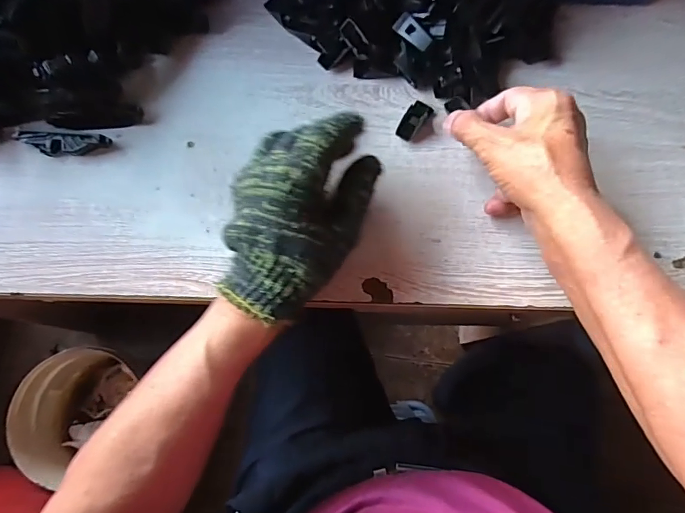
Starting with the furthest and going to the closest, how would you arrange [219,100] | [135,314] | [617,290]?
1. [135,314]
2. [219,100]
3. [617,290]

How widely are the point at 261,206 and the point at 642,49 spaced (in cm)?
39.7

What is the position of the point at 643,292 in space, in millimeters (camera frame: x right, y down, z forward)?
(177, 22, 270)

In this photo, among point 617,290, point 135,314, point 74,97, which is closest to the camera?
point 617,290

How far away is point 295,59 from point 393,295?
9.42 inches

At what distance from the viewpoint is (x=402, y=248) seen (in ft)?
1.240

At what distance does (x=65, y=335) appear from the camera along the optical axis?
1073mm

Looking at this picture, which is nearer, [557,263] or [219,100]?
[557,263]

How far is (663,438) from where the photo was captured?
0.263 m

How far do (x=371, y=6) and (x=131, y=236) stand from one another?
293mm

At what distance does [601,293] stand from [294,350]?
34.5 cm

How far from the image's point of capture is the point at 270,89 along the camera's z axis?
0.413 meters

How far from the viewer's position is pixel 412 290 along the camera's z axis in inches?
14.54

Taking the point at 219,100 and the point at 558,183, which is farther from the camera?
the point at 219,100

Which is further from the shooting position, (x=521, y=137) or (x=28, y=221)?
(x=28, y=221)

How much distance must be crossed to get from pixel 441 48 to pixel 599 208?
0.210 m

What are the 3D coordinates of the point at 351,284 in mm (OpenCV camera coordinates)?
(7, 23, 368)

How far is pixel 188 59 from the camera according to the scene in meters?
0.420

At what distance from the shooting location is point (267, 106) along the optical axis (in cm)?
41.0

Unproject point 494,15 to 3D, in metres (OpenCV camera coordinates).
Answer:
(0.130, -0.208, 0.395)

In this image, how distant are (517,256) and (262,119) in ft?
0.837

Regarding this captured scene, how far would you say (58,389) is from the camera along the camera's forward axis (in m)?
0.907

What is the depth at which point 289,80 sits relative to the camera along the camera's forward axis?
0.416 metres
